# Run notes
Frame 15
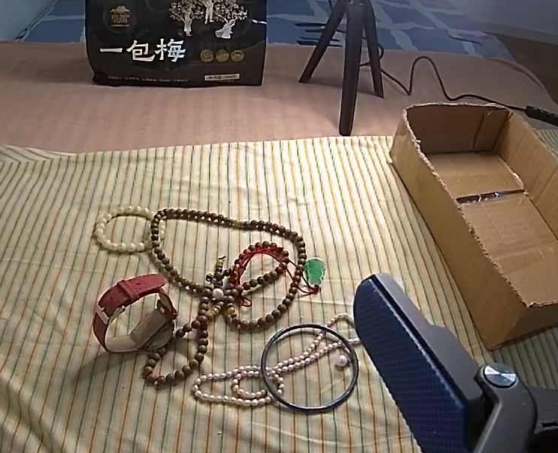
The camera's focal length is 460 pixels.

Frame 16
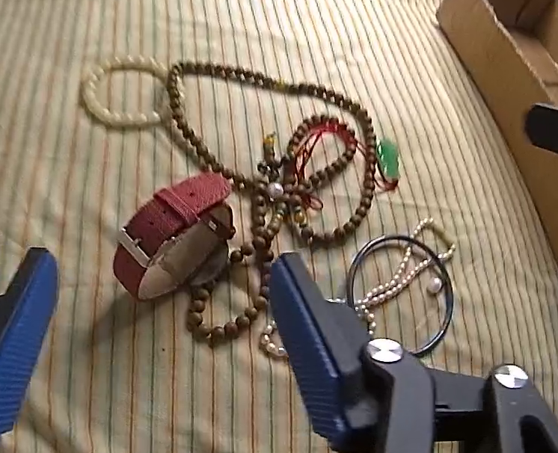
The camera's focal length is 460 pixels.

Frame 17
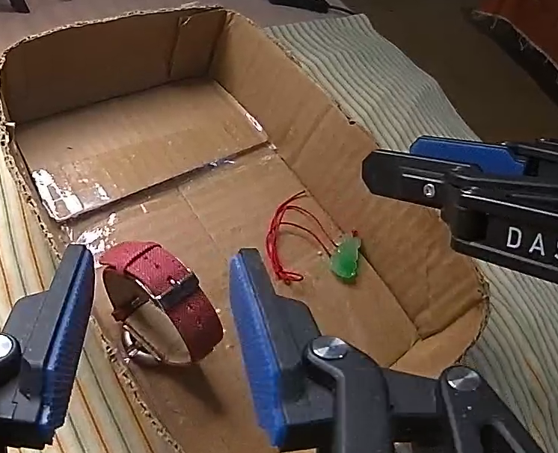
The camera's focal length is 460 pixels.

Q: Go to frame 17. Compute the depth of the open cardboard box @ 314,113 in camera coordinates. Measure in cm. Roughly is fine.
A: 28 centimeters
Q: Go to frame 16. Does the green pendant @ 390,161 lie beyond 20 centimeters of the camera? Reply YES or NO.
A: YES
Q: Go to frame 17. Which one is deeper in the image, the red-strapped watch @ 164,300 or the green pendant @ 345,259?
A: the green pendant
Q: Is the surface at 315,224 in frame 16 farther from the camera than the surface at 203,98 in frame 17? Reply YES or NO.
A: NO
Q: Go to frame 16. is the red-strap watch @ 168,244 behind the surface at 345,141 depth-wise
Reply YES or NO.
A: NO
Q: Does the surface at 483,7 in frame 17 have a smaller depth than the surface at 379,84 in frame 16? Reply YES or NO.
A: NO
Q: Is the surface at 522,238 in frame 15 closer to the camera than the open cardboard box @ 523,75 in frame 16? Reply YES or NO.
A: NO
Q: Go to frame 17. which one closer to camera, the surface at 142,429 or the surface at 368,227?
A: the surface at 142,429
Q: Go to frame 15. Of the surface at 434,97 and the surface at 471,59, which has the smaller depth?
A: the surface at 434,97
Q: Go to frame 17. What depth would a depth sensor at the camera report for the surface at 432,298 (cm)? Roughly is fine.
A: 26 centimeters
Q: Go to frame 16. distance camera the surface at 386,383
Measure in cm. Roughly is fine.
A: 8 centimeters
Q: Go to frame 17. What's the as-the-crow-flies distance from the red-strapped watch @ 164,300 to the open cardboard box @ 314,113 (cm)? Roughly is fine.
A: 16 centimeters
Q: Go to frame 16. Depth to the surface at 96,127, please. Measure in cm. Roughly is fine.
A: 24 centimeters
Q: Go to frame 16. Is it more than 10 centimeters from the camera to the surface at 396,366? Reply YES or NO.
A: NO
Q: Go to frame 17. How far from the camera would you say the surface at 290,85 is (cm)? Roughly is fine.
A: 28 centimeters
